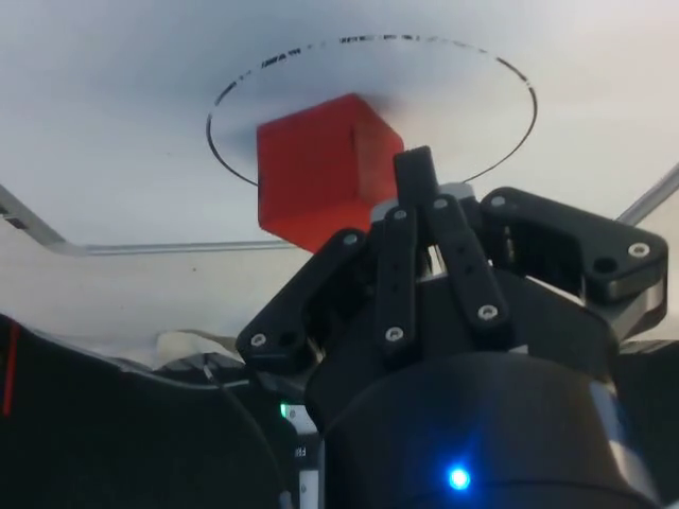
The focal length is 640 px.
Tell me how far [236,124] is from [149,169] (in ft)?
0.218

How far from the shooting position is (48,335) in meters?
0.731

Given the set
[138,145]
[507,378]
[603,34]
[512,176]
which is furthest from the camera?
[512,176]

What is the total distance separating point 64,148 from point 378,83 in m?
0.154

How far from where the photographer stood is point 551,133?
310mm

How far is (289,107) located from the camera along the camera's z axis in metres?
0.277

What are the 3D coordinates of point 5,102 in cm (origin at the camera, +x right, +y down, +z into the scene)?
(-13.9, -6.8, 26.9)

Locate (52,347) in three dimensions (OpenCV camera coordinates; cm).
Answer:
(-45.7, 12.9, 103.0)

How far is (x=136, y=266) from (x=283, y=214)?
289 millimetres

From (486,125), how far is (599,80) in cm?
5.2

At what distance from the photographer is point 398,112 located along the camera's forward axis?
0.286 metres

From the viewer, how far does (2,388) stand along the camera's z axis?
101.4cm

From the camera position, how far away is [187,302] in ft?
2.072

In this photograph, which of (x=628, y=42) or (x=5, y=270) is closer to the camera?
(x=628, y=42)

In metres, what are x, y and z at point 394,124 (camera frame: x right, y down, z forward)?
(0.024, -0.065, 0.295)

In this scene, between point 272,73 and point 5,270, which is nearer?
point 272,73

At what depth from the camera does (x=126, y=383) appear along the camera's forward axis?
100.4 cm

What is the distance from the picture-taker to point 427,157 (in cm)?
21.1

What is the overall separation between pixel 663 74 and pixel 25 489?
3.317ft

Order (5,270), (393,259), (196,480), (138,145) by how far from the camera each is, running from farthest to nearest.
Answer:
(196,480), (5,270), (138,145), (393,259)

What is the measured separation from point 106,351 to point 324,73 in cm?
65.5

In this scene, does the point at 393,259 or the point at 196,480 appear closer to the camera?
the point at 393,259

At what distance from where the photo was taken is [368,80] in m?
0.261
